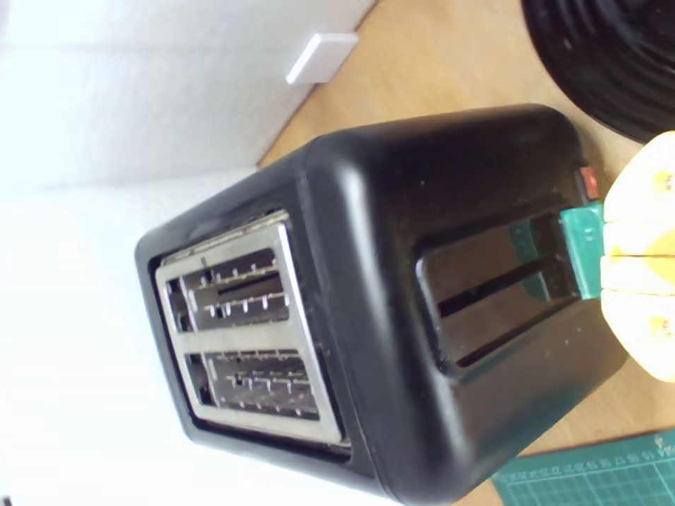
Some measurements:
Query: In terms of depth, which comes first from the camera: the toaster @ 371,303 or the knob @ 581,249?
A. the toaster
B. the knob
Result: A
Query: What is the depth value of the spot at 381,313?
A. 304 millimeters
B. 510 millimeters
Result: A
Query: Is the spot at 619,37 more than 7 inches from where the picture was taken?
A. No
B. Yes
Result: B
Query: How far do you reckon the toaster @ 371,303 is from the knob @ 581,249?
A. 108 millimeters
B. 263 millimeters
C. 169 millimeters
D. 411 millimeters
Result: C
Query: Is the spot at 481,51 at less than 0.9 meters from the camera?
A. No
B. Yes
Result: B
